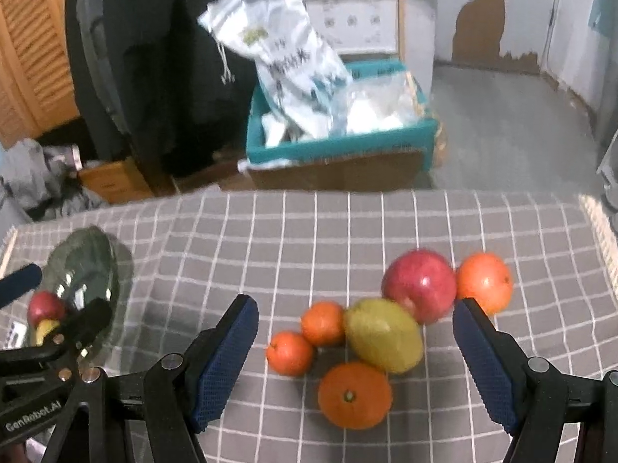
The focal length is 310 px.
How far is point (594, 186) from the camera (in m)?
0.897
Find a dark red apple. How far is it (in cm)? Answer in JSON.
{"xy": [421, 281], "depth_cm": 26.8}
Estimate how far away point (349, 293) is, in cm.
33.2
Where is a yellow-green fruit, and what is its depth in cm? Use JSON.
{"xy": [382, 332], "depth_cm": 24.5}
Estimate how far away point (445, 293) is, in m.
0.265
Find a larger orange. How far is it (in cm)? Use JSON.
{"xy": [354, 393], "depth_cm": 22.0}
